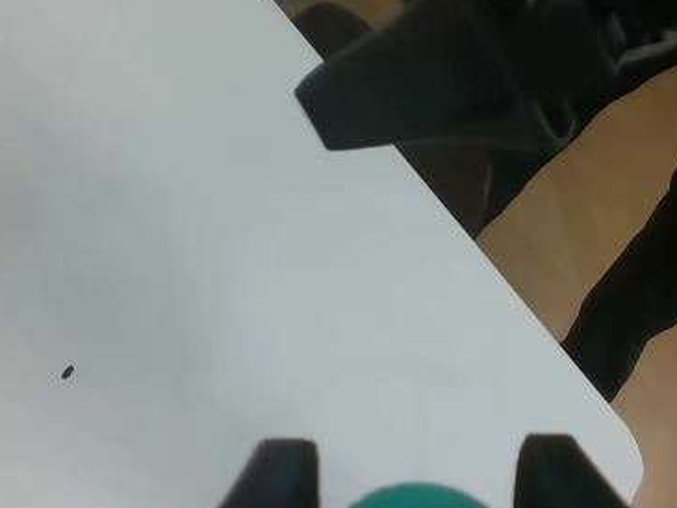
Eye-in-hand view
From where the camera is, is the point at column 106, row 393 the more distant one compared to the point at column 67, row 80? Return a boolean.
false
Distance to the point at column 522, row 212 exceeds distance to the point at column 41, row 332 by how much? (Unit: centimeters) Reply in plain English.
It's 176.3 cm deeper.
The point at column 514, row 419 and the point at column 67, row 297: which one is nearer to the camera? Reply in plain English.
The nearer one is the point at column 67, row 297.
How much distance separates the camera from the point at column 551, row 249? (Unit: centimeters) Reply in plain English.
Roughly 221.4 cm from the viewpoint.
